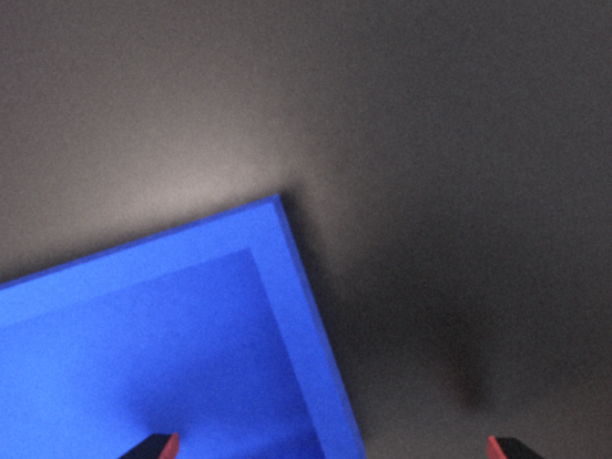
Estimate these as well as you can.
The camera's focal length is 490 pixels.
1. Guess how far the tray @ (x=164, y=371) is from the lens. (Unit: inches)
Approximately 4.1 in.
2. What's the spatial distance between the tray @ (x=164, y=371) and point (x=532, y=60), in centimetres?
Around 9.8 cm.
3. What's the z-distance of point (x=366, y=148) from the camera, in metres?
Close to 0.099 m.
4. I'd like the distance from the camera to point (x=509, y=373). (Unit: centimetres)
About 10.6 cm.
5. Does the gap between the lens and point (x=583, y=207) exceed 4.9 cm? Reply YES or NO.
YES
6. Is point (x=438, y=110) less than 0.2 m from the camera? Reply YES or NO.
YES
